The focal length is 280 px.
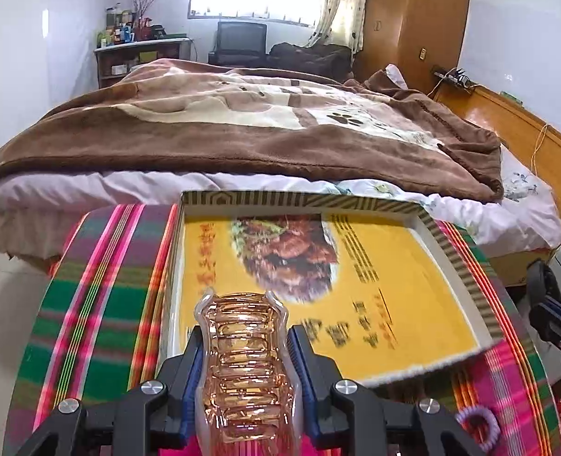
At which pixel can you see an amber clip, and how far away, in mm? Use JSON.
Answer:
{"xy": [245, 379], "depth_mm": 88}

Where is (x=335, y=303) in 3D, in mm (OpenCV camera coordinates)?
(53, 69, 256)

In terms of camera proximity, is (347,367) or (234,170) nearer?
(347,367)

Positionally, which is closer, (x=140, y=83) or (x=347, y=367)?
(x=347, y=367)

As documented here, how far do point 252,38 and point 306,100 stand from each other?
1534 mm

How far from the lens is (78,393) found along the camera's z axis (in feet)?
0.48

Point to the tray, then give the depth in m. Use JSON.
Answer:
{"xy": [453, 257], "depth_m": 0.310}

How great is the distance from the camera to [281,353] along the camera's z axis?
3.83 inches

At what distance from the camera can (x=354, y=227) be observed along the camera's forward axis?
0.36m

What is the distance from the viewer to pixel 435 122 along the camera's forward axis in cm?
125.7

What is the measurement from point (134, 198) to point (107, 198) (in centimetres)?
5.0

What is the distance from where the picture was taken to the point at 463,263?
292 millimetres

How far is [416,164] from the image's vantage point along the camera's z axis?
2.575 feet

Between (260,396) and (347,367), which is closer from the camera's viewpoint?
(260,396)

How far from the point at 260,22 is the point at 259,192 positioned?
8.266ft

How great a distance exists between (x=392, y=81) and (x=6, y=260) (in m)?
2.37

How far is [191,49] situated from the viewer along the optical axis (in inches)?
79.71

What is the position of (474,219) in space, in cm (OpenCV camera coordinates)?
(50.5, -3.6, 61.3)

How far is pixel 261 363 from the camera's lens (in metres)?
0.09
